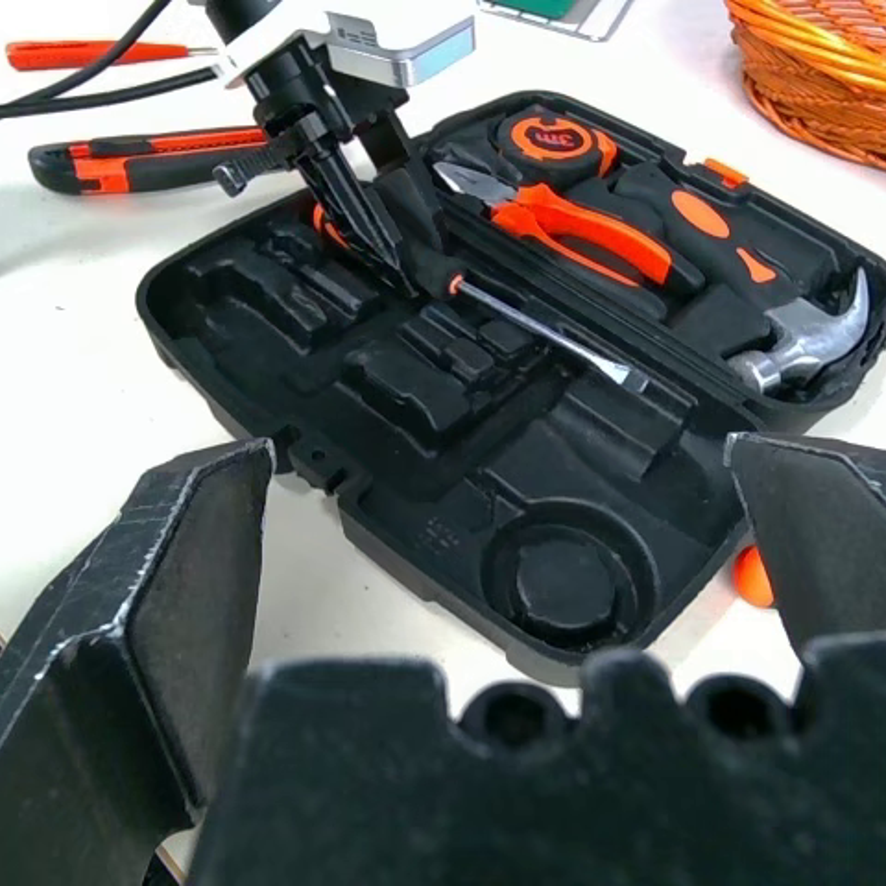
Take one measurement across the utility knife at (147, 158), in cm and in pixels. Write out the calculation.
True span ≈ 3.1 cm
Opposite edges: (145, 136), (150, 191)
Span in the image = sqrt((150 - 145)^2 + (191 - 136)^2) = 55 px
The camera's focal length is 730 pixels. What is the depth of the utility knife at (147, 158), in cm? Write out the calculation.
Distance = focal length * true span / span in the image = 730 * 3.1 / 55 = 41.1 cm
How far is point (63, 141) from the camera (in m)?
0.388
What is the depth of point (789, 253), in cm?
35.9
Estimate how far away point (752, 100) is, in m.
0.529
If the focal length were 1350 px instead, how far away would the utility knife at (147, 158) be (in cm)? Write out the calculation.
Distance = focal length * true span / span in the image = 1350 * 3.1 / 55 = 76.1 cm
